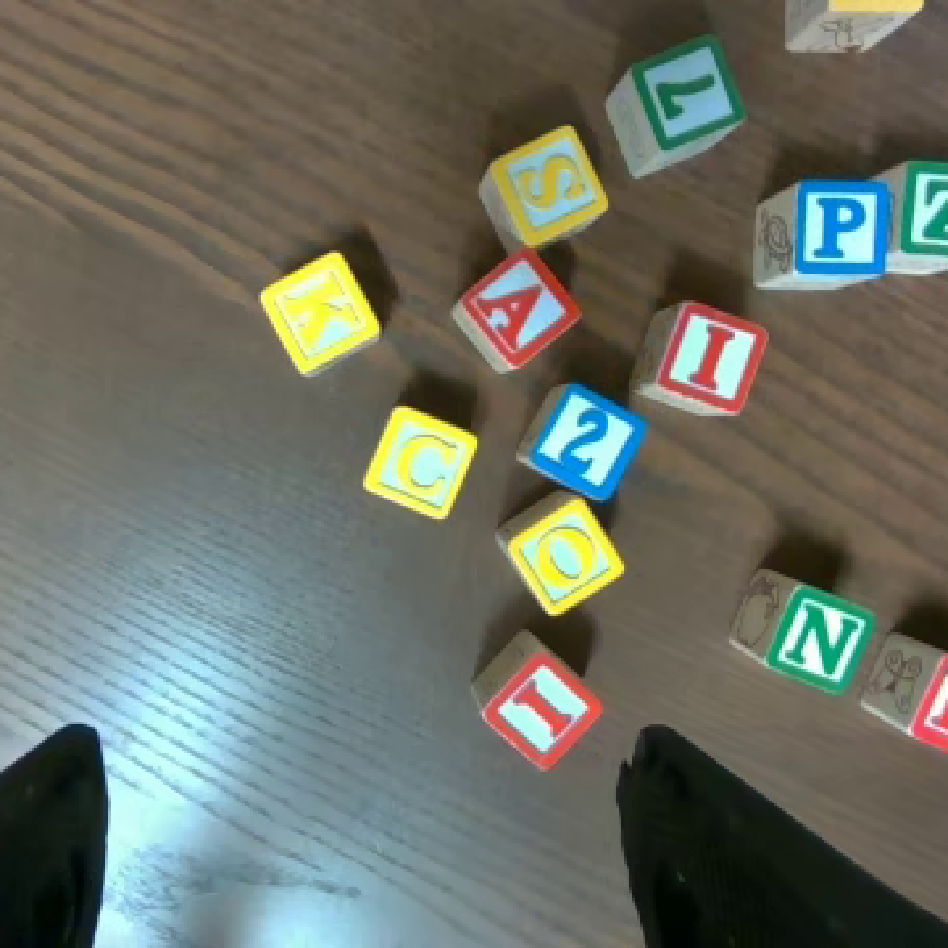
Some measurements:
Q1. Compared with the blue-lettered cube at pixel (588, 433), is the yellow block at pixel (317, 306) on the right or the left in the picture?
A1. left

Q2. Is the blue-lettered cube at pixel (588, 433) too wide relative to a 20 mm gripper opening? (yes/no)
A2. Yes

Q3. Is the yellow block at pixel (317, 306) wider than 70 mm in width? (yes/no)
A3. No

